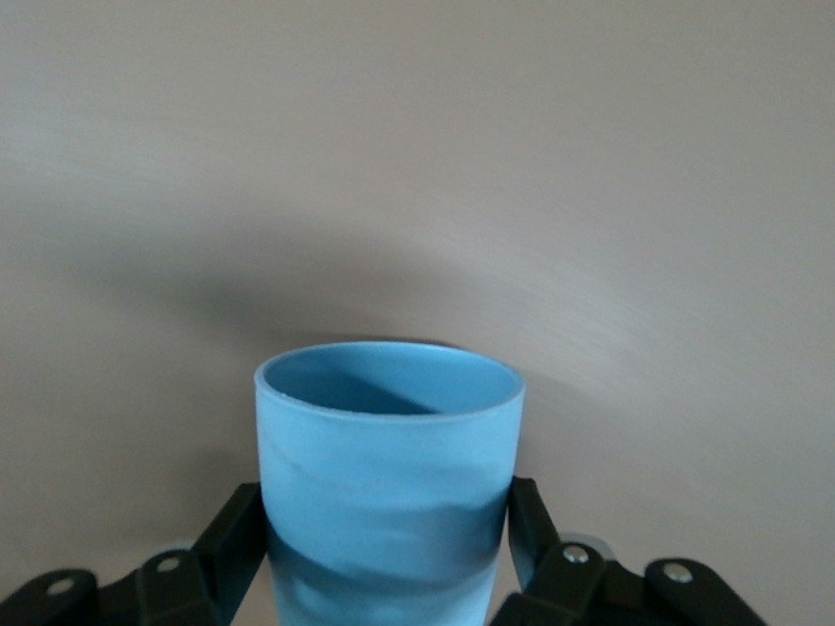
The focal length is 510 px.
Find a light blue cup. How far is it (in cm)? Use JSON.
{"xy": [389, 437], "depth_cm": 11.3}
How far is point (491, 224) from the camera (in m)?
0.18
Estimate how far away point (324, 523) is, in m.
0.12
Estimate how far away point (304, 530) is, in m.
0.12
